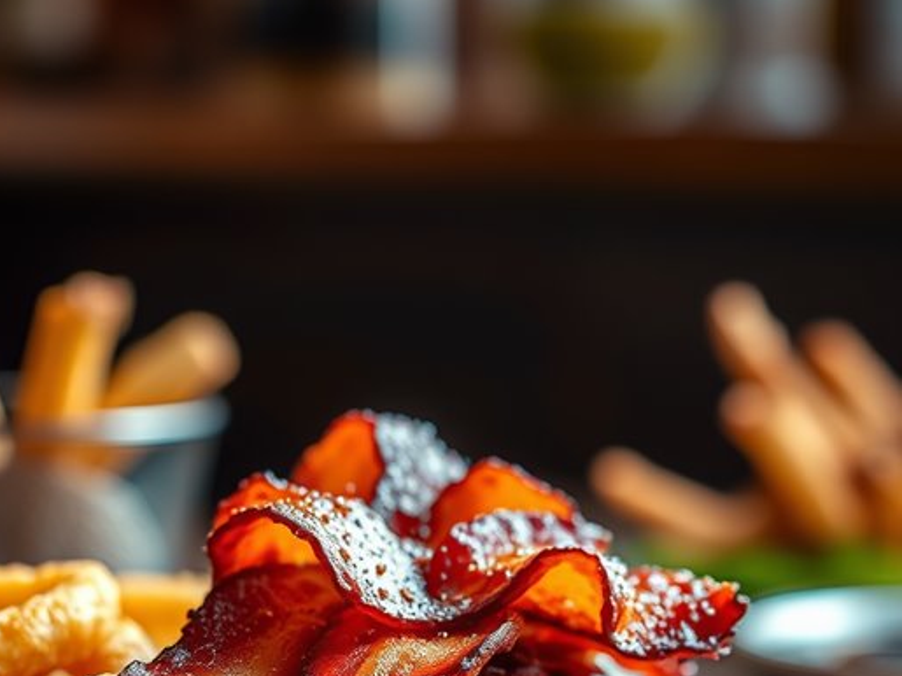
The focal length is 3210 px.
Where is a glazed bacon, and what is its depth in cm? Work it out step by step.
Position in the image: (407, 585)
Opposite edges: (123, 675), (732, 585)
Apparent size = √((732 − 123)² + (675 − 585)²) = 616 px
True size ≈ 10.7 cm
Distance = focal length × true size / apparent size = 3210 × 10.7 / 616 = 55.8 cm
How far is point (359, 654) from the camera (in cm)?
53.4
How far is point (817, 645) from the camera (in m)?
0.83
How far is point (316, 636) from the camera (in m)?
0.55
